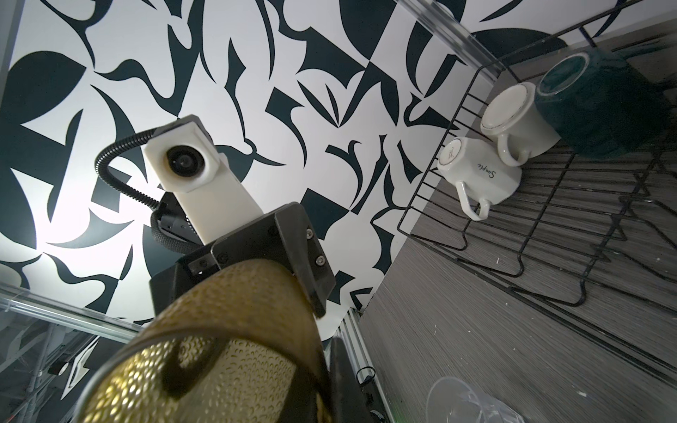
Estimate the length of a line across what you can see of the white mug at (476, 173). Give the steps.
Actual size ≈ 12.2 cm
Edges: (448, 144), (502, 200)
Size in the image = √((502 − 448)² + (200 − 144)²) = 78 px
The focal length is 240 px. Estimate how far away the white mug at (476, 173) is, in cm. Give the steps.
Distance = focal length × actual size ÷ size in the image = 240 × 12.2 ÷ 78 = 37.5 cm
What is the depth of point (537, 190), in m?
0.374
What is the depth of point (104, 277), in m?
0.592
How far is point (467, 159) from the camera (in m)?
0.363
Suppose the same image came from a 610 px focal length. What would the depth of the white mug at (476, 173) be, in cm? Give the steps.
Distance = focal length × actual size ÷ size in the image = 610 × 12.2 ÷ 78 = 95.4 cm
